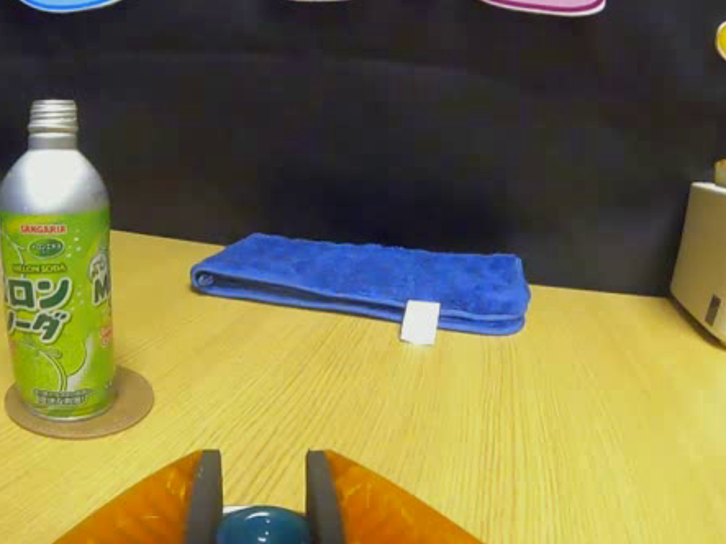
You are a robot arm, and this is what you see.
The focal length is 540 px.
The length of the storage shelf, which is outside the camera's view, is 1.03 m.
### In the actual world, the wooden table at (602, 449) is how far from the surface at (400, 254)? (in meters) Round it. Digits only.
0.36

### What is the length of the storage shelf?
1.03 m.

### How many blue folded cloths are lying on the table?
One blue cloth.

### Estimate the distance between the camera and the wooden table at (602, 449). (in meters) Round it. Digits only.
0.25

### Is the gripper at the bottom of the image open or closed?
The gripper appears to be open, with a gap between its two fingers.

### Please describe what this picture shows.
The picture shows a light wooden table holding a green and silver Melon Soda bottle on a round coaster and a folded blue cloth with a white tag, with a dark backdrop behind and an orange and black gripper in the foreground.

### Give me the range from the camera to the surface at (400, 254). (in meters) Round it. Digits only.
0.57

